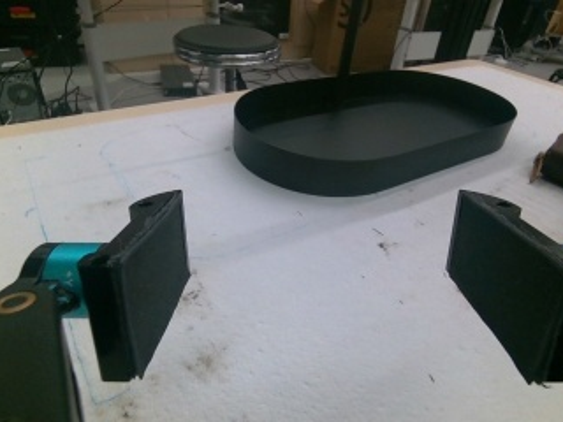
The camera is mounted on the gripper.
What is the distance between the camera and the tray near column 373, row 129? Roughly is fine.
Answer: 15 inches
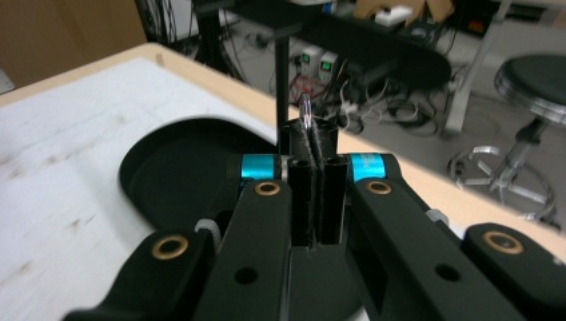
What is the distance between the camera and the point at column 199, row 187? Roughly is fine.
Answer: 13 inches
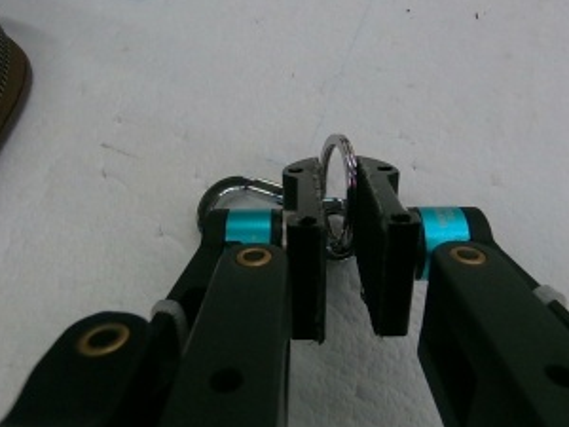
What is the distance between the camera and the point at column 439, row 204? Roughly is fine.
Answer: 5 inches
